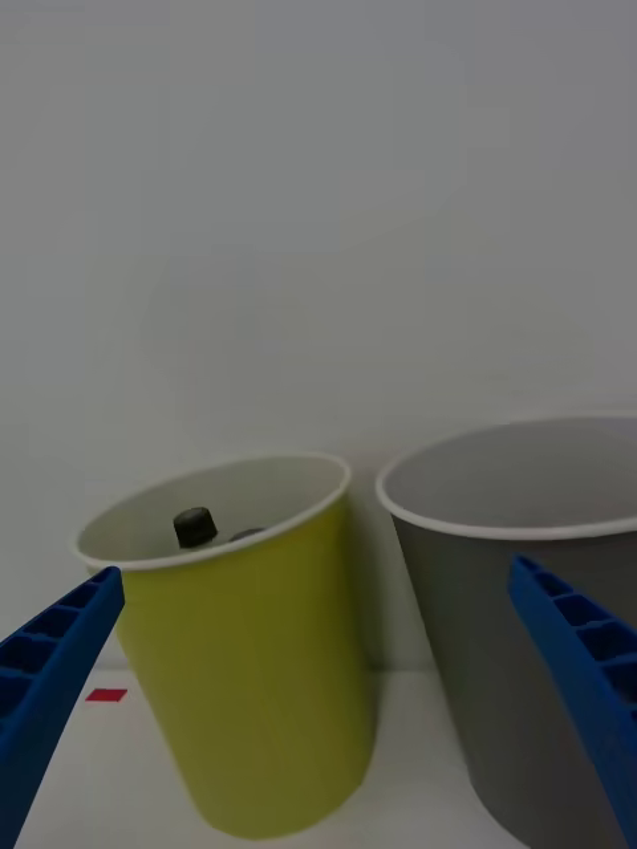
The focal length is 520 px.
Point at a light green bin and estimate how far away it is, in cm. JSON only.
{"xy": [259, 663], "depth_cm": 32.1}
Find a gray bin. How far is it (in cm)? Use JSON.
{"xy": [475, 637], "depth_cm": 27.8}
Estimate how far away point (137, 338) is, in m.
0.460
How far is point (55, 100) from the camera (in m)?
0.424
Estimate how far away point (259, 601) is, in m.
0.307
